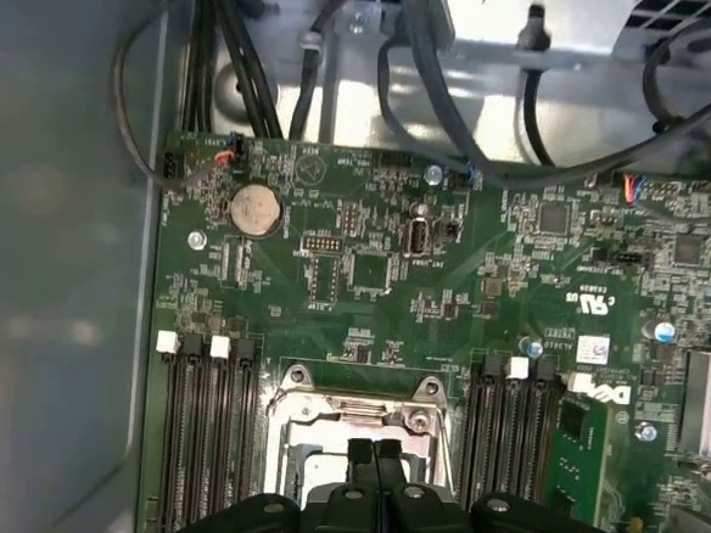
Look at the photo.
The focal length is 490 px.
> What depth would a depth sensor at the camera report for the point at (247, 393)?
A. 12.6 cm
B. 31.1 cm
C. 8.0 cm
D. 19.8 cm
D
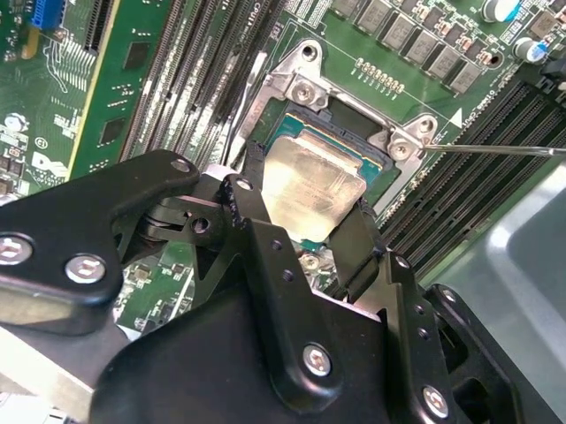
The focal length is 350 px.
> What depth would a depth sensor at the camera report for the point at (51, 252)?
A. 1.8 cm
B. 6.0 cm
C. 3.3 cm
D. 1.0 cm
B
